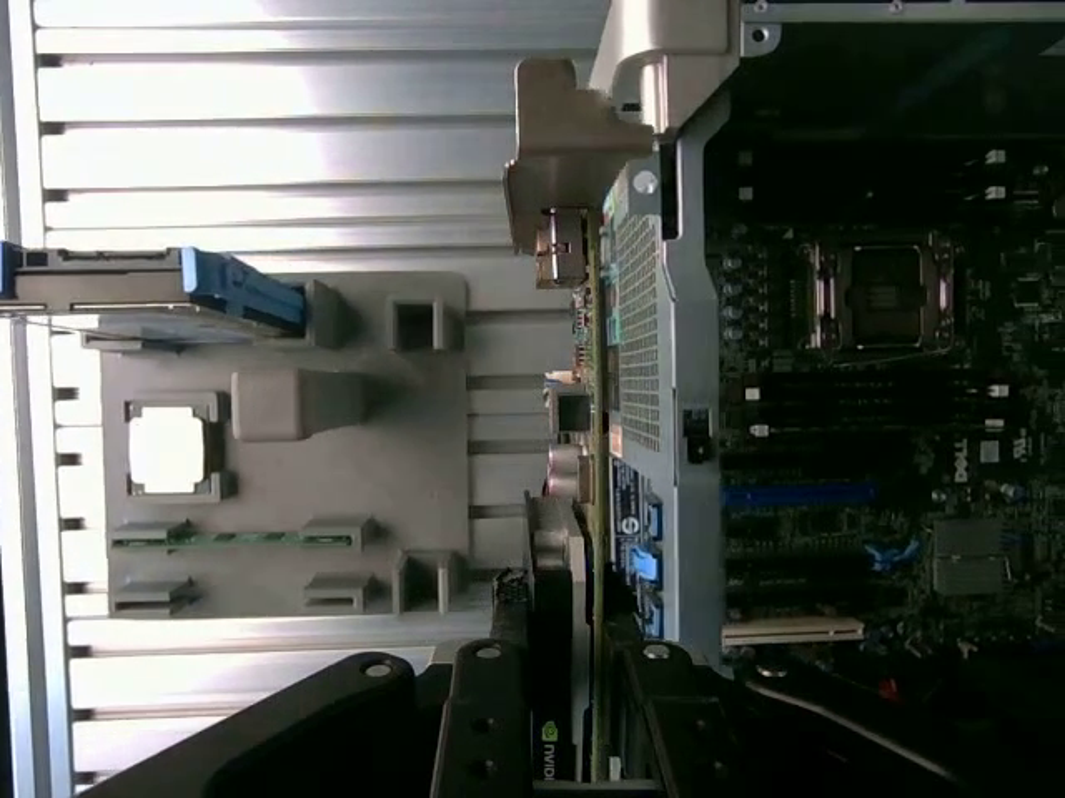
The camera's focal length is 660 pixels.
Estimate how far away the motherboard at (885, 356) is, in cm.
39.4
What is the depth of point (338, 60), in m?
0.39
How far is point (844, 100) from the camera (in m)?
0.33
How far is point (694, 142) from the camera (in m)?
0.25
